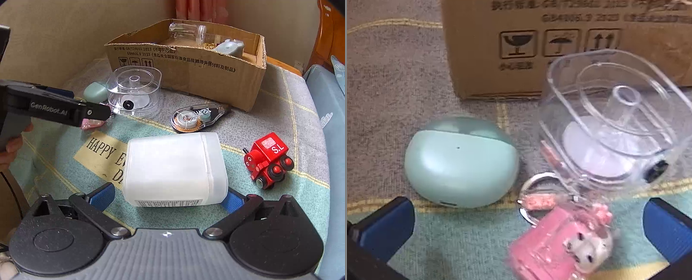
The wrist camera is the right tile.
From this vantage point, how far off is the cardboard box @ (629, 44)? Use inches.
approximately 7.8 in
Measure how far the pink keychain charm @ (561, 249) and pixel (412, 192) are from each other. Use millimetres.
approximately 87 mm
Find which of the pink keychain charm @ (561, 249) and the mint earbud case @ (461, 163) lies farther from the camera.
the mint earbud case
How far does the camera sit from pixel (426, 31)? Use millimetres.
approximately 264 mm
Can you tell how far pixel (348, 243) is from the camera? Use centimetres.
approximately 8.8 cm
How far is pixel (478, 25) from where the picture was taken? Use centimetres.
approximately 17.9 cm
